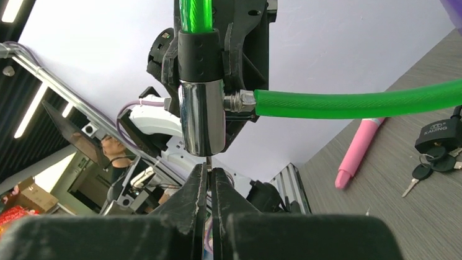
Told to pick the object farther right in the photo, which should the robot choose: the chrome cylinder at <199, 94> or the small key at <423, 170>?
The small key.
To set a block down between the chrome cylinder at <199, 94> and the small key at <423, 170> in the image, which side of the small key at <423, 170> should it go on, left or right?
Left.
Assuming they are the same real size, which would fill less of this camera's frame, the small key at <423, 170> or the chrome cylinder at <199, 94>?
The small key.
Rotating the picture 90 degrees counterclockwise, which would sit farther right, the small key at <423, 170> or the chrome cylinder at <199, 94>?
The small key.
